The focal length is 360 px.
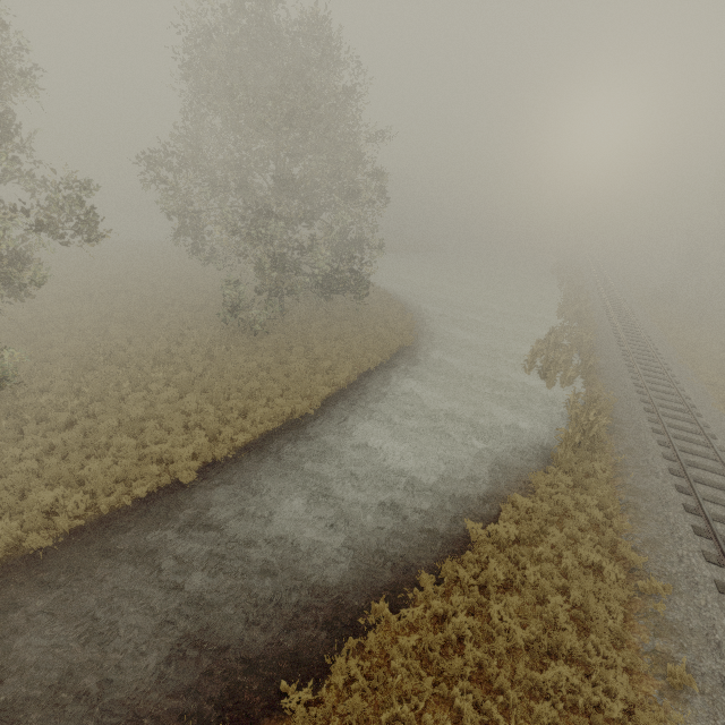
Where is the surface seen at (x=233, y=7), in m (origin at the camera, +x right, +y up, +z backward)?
(-5.81, 16.06, -16.39)

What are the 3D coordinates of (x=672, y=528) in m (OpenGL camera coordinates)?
(9.55, -5.11, -11.17)

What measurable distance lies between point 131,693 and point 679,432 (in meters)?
20.8

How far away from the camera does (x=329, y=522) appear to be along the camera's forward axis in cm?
1119

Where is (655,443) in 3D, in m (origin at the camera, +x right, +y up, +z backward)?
(12.14, -3.36, -15.02)

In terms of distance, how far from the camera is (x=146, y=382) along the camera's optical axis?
16.8 meters

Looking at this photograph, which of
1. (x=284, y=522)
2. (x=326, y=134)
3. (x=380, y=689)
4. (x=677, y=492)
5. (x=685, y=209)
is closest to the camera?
(x=380, y=689)

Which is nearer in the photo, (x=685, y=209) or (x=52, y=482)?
(x=52, y=482)

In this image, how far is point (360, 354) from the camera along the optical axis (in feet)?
73.4

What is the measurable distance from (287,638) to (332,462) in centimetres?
599

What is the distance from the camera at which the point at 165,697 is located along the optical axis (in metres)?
7.13

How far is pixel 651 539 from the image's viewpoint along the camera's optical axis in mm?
10781

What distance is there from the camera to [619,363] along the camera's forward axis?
2275 centimetres

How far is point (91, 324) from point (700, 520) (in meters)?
30.2

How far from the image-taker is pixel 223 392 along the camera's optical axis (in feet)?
55.3

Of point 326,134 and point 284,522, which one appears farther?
point 326,134

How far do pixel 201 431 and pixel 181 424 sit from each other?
111 cm

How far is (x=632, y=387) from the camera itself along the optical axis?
1958 centimetres

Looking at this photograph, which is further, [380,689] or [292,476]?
[292,476]

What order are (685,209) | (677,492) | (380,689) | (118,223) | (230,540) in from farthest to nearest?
(118,223), (685,209), (677,492), (230,540), (380,689)
